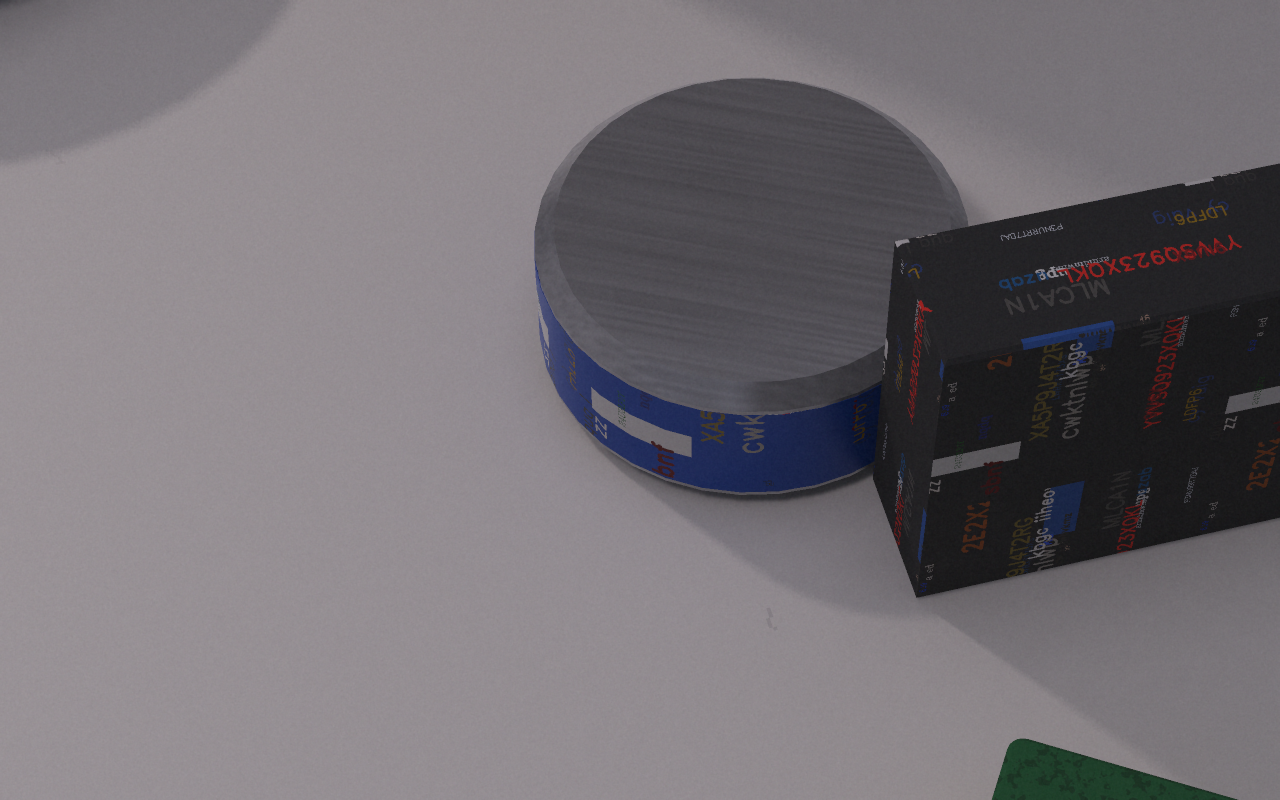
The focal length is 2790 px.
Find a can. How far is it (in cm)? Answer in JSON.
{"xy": [732, 279], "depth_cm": 53.3}
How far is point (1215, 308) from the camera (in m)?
0.478
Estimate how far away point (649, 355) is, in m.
0.522
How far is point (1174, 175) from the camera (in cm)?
59.3
